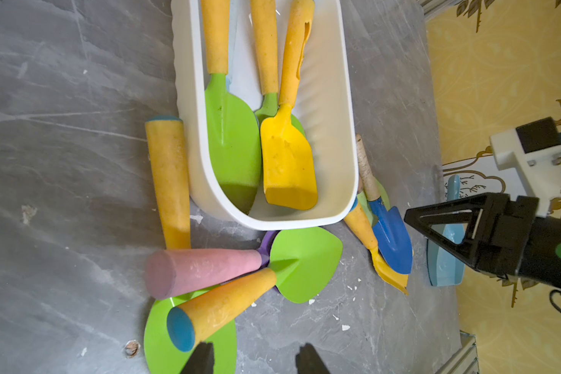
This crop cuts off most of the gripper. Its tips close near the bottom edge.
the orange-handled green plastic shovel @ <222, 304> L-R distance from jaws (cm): left by 1.7
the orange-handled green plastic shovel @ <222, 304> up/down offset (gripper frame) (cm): down by 3.7
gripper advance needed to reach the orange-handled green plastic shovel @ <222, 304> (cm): 6.2
